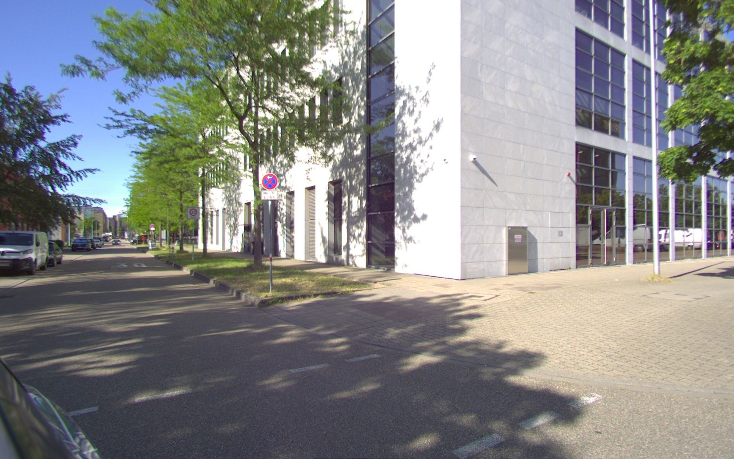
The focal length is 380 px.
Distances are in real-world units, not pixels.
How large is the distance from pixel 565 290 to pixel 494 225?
164 inches

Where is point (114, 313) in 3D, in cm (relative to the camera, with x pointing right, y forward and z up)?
(-516, 795, -172)

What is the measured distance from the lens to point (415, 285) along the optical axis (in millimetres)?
11206

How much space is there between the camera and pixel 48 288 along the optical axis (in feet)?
41.0

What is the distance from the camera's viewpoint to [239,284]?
11799 mm

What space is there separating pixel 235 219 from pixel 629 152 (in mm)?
30413

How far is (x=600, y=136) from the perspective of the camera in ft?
55.8

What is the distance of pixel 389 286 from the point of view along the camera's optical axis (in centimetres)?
1121

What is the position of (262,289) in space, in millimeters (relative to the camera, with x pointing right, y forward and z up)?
(-2746, 10586, -1650)

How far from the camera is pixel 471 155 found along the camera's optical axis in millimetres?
12488

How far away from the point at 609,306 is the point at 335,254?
46.2ft

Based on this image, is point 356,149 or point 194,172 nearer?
point 356,149

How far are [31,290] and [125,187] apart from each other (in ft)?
143

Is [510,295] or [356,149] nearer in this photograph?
[510,295]

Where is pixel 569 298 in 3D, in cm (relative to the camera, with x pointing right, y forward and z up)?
(453, 828, -149)

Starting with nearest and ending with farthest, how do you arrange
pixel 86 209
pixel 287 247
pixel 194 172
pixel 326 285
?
pixel 326 285, pixel 194 172, pixel 287 247, pixel 86 209

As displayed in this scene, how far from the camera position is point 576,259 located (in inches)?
621

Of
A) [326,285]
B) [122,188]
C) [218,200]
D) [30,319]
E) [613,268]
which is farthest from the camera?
[122,188]

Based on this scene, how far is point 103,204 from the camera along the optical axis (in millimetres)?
27575

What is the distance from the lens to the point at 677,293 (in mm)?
8759

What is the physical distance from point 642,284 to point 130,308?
1317 cm

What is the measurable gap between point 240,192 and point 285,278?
77.1 feet

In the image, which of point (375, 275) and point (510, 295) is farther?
point (375, 275)
